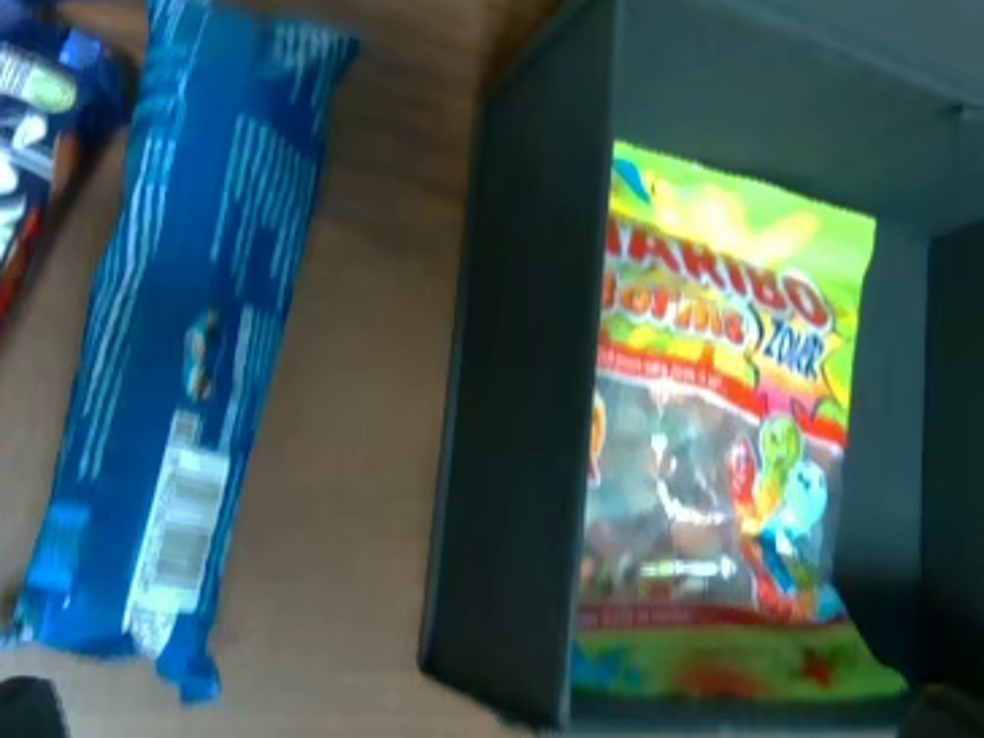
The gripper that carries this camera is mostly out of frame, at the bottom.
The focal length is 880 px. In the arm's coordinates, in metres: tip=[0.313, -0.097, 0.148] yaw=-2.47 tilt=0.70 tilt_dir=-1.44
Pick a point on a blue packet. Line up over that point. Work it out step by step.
Blue packet: at (241, 71)
Spot straight below the gripper: (238, 611)
Error right in the image: about -0.012 m
Error up in the image: about 0.132 m
Image right, in the arm's axes = (cos(yaw), sin(yaw)) = (cos(-2.47), sin(-2.47)) = (-0.783, -0.622)
Image up, in the arm's axes = (-sin(yaw), cos(yaw)) = (0.622, -0.783)
Move = error right * image right + error up * image up = -0.012 * (-0.783, -0.622) + 0.132 * (0.622, -0.783) = (0.092, -0.096) m
Target = tip + move = (0.313, -0.097) + (0.092, -0.096) = (0.405, -0.193) m
Distance to move = sqrt(0.092^2 + (-0.096)^2) = 0.133 m
Lined up before the move (within 0.02 m)? 0.133 >= 0.02, so no
